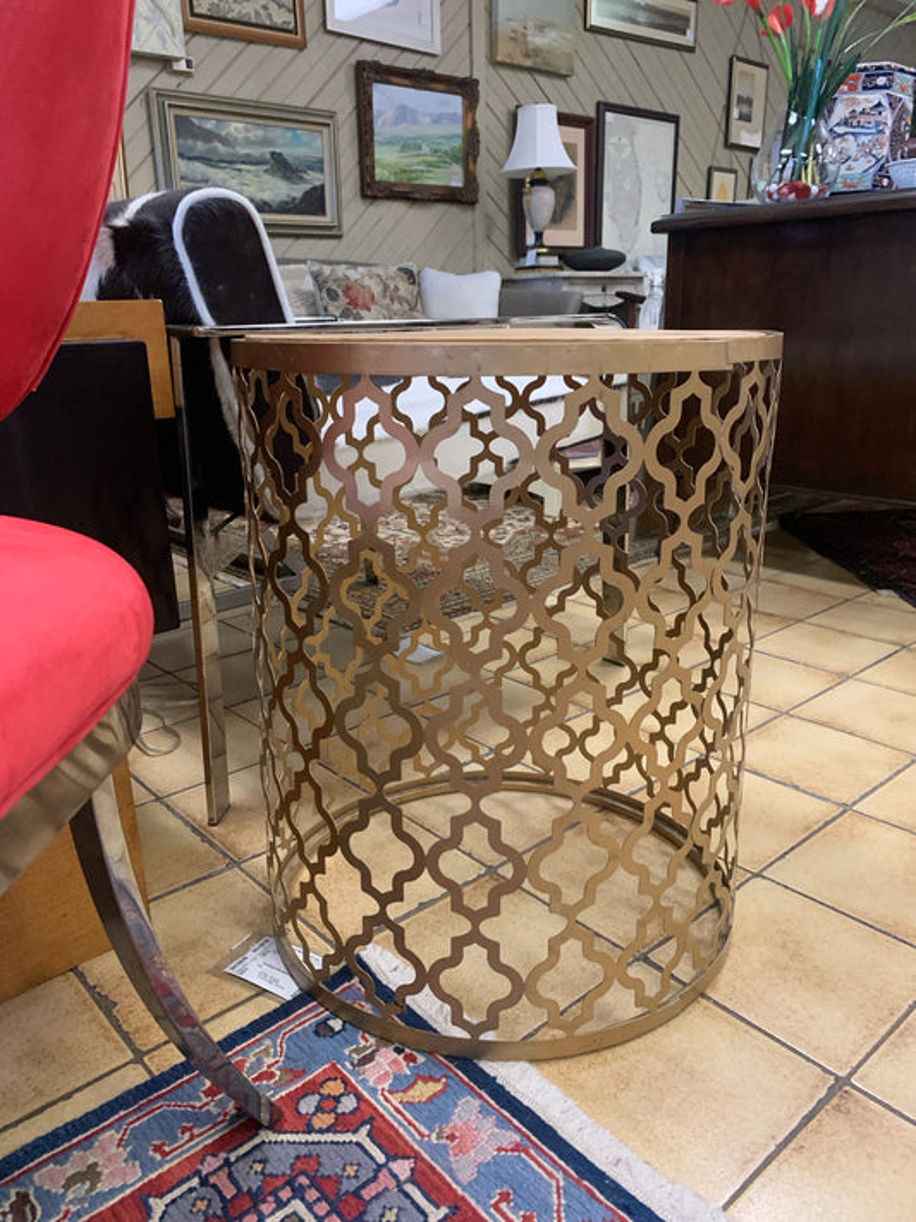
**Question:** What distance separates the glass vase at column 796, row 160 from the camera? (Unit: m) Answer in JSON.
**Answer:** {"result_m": 3.82}

